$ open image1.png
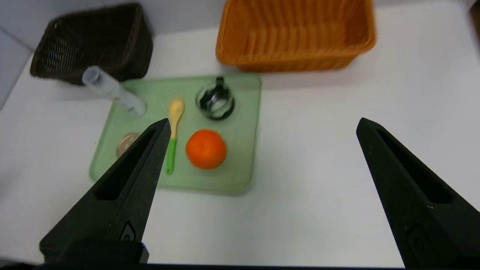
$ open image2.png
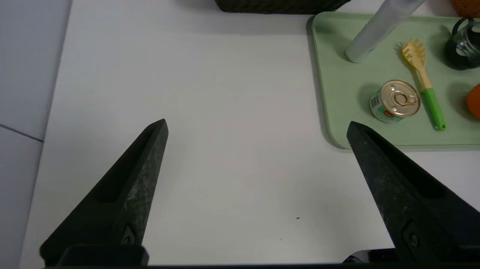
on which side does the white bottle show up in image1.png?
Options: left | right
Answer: left
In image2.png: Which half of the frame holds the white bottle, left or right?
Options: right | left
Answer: right
